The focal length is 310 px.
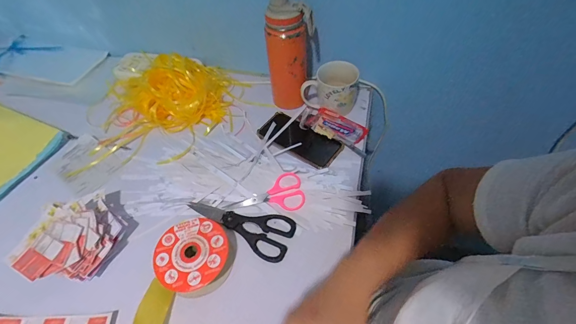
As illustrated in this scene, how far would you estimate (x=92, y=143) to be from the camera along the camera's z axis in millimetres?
656

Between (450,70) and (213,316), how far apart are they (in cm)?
58.3

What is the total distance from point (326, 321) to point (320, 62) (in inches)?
22.44

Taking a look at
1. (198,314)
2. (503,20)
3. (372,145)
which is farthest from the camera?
(372,145)

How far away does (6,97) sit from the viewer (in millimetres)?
781

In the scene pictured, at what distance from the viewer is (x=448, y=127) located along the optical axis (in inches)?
29.62

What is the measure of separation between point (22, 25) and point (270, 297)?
99.0 cm

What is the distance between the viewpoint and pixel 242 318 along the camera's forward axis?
446mm

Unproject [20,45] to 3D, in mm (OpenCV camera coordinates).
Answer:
(-714, -313, 829)

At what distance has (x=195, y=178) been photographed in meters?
0.574

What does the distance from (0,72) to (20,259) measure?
592 mm

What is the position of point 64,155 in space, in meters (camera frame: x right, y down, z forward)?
(-0.462, -0.013, 0.640)

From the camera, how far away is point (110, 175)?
607 millimetres

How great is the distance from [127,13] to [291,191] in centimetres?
60.6

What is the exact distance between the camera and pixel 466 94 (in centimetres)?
63.6

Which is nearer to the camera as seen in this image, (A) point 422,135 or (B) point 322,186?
(B) point 322,186

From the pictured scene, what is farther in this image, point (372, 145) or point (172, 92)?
point (372, 145)

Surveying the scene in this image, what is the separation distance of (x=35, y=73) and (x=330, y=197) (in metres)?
0.818

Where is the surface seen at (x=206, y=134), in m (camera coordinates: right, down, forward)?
(-0.175, -0.060, 0.669)

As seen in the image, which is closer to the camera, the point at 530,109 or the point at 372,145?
the point at 530,109

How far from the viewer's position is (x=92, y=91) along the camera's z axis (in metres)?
0.795

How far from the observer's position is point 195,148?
2.055ft

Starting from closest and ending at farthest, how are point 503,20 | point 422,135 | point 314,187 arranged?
point 503,20 → point 314,187 → point 422,135
